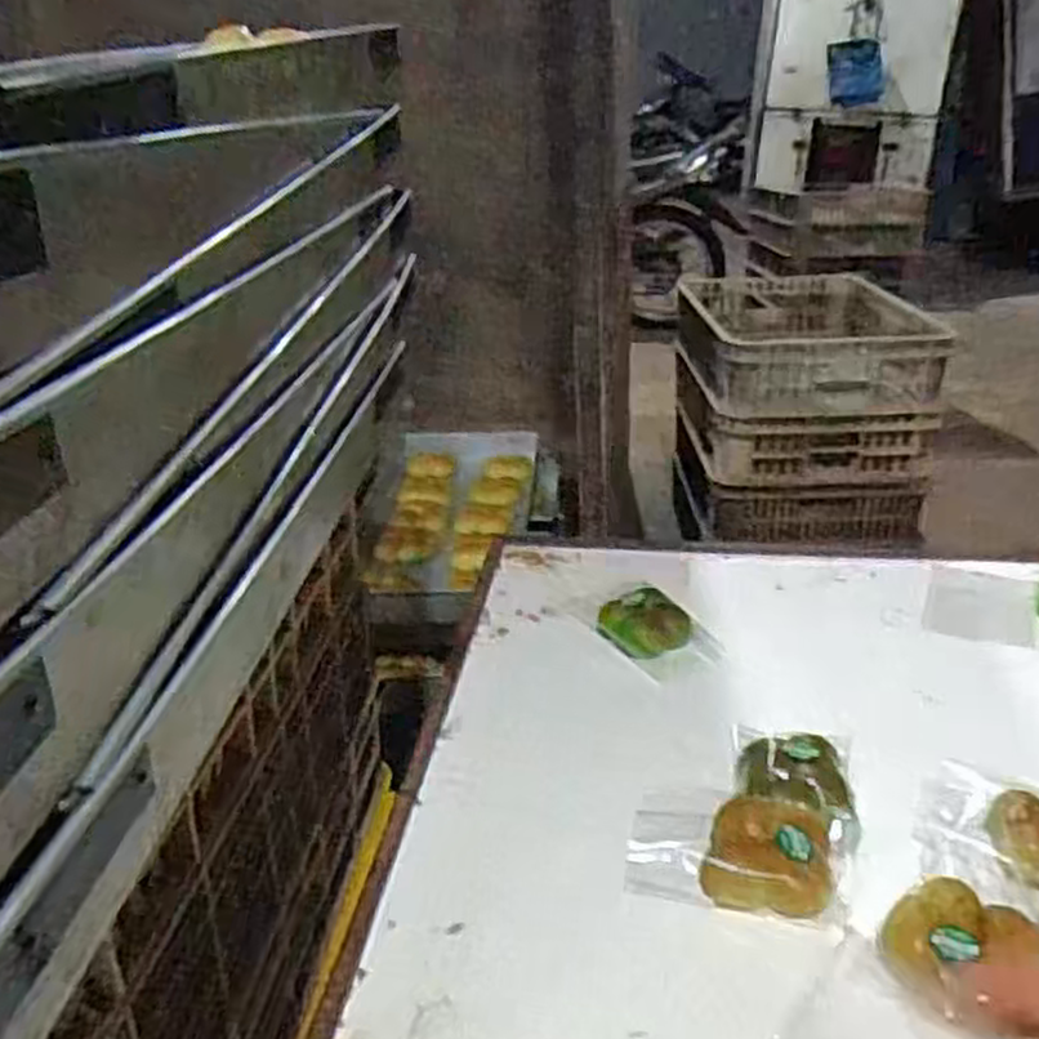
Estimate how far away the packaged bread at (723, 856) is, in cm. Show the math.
Opposite edges: (629, 838), (847, 869)
True size ≈ 20.6 cm
Apparent size = √((847 - 629)² + (869 - 838)²) = 220 px
Focal length ≈ 960 px
Depth = focal length · true size / apparent size = 960 · 20.6 / 220 = 89.9 cm
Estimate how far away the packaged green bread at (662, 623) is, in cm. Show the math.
Opposite edges: (633, 588), (716, 653)
True size ≈ 13.7 cm
Apparent size = √((716 - 633)² + (653 - 588)²) = 105 px
Depth = focal length · true size / apparent size = 960 · 13.7 / 105 = 125.3 cm
